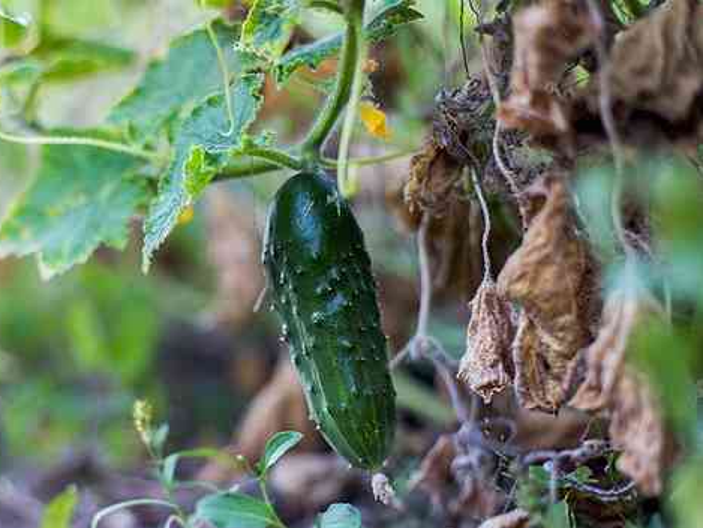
**Question:** What gripper opening do I need for the dark green cucumber seen at [330, 317] (cm)?
**Answer:** 3.3 cm.

**Question:** How much is the distance from the dark green cucumber seen at [330, 317] to the green leaf seen at [200, 156] (cm)?
**Answer:** 7.4 cm.

**Question:** The length of the dark green cucumber seen at [330, 317] is what (cm)?
**Answer:** 10.5 cm.

